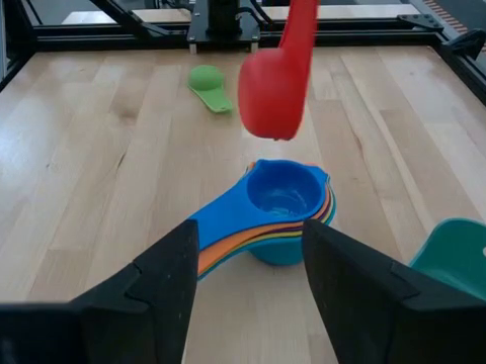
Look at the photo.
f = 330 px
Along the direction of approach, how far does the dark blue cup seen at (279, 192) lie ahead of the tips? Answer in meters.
0.177 meters
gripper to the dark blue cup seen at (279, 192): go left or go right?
Right
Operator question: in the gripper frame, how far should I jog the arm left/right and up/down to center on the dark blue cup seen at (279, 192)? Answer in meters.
Right by 0.040 meters and down by 0.059 meters
